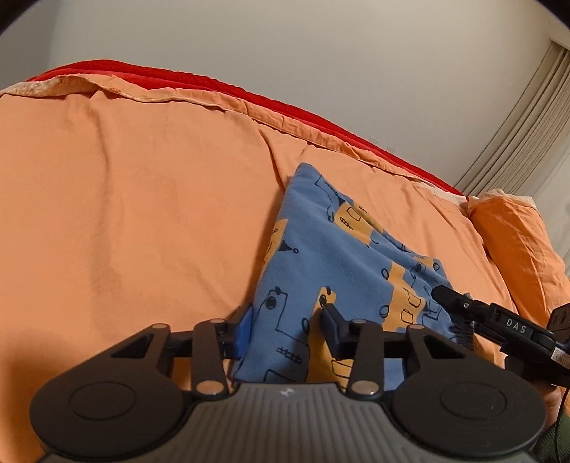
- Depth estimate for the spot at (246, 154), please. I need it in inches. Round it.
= 11
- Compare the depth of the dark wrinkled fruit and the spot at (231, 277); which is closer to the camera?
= can't see any dark wrinkled fruit
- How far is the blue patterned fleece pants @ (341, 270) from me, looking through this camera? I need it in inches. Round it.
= 7
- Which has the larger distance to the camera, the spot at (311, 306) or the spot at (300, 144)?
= spot at (300, 144)
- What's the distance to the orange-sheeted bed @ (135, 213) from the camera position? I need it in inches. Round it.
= 7
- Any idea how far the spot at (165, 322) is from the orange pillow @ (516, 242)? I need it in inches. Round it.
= 26
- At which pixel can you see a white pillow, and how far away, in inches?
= not in this picture
